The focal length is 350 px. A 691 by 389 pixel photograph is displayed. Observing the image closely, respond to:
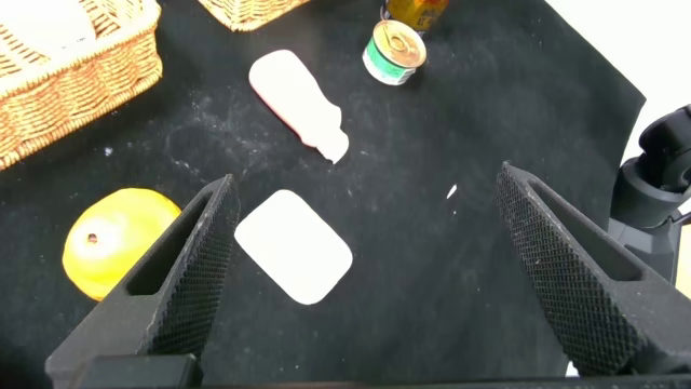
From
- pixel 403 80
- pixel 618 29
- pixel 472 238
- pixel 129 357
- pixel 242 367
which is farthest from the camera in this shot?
pixel 618 29

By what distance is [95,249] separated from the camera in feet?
0.571

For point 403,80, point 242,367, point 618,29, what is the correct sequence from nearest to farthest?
point 242,367 → point 403,80 → point 618,29

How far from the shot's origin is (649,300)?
0.230 feet

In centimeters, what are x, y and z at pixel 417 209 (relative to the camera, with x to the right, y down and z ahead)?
(7.9, 1.6, 35.0)

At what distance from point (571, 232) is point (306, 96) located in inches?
10.72

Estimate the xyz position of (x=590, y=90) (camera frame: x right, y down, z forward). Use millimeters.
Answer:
(409, -167, 562)

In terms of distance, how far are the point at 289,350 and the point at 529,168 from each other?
0.360m

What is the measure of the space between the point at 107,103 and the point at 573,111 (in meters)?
0.593

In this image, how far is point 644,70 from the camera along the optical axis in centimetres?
62.5

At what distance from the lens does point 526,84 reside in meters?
0.503

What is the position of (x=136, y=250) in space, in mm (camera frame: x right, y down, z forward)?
(-110, 31, 189)

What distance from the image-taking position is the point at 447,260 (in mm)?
340

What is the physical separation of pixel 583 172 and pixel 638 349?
0.497m

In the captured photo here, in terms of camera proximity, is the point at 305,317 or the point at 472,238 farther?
the point at 472,238

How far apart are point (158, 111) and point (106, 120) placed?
3.9 cm

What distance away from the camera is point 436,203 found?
1.188 feet

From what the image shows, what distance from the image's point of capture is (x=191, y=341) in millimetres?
83

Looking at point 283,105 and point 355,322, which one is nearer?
point 355,322

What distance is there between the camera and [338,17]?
0.419 m

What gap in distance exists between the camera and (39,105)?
225 mm

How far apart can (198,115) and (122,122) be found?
5.8 cm
